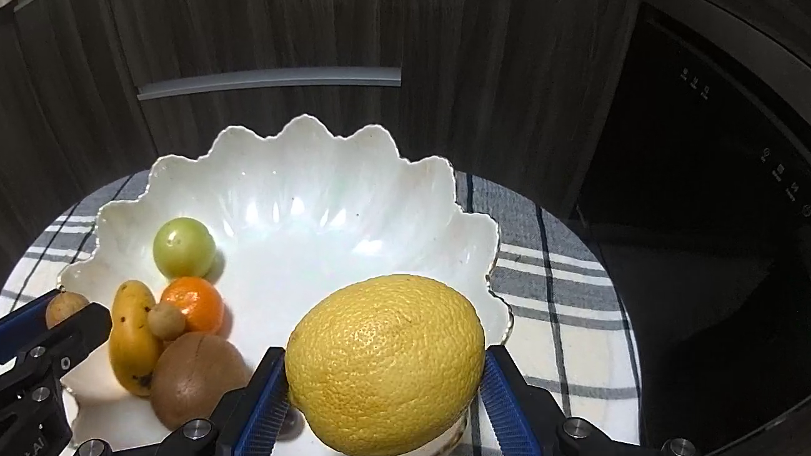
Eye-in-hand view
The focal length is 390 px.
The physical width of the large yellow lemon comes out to 2.3 inches.
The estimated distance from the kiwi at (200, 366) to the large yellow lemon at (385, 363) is 5.1 inches.
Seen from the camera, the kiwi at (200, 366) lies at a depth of 6.9 inches.
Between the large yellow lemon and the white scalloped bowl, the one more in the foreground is the large yellow lemon.
